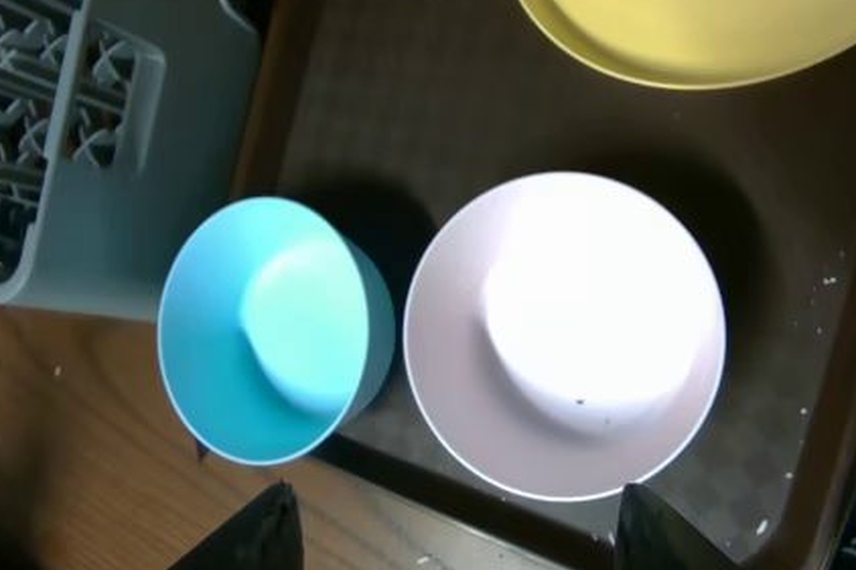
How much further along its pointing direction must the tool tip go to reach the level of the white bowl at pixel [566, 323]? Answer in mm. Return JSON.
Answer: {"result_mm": 180}
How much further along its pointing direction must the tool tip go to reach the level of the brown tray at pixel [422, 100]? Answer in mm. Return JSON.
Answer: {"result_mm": 260}
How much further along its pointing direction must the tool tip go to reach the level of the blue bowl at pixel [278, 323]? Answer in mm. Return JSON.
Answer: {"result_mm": 237}
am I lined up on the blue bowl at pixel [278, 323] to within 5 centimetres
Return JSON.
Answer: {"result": false}
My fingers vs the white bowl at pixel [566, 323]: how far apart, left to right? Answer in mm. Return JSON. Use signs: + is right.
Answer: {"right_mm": 48}
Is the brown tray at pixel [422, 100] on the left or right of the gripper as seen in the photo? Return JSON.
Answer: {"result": "left"}
